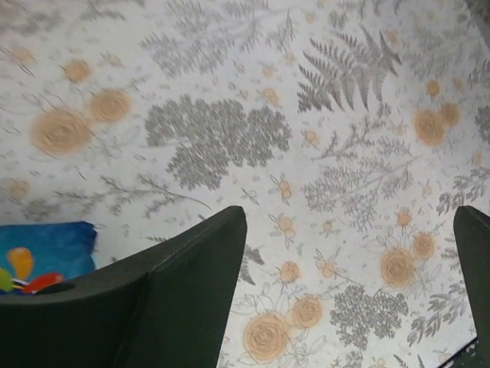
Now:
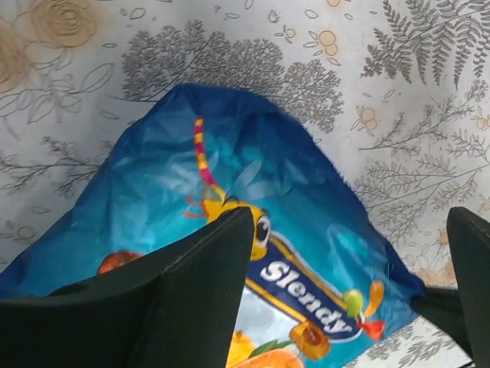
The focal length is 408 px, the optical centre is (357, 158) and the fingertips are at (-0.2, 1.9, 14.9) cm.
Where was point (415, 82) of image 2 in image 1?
[337, 111]
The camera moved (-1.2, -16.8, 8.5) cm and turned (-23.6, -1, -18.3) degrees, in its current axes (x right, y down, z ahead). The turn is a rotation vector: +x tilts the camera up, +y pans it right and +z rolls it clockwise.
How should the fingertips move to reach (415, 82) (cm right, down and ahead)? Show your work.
In image 1: (337, 111)
Lens distortion: small
Corrected for the turn = (337, 111) rotated by (23.6, 1, 18.3) degrees = (389, -79)
Disparity in y = -79 - 82 = -161 px
Pixels from centre = -79 - 158 = -237 px
Depth = (focal length × move down - pixels from centre × move ahead) / disparity = (408 × (-16.8) - (-237) × 8.5) / (-161) = (-6854.4 - (-2014.5)) / (-161) = -4839.9 / (-161) = 30.1 cm
Right of the camera = (x - centre x) × depth / focal length = (415 - 357) × 30.1 / 408 = 4.3 cm
Down from the camera = (y - centre y) × depth / focal length = (82 - 158) × 30.1 / 408 = -5.6 cm
Offset = (right, down, depth) - fingertips = (4.3, -5.6, 30.1) - (-0.2, 1.9, 14.9) = (4.5, -7.5, 15.2) cm
Between the fingers? no
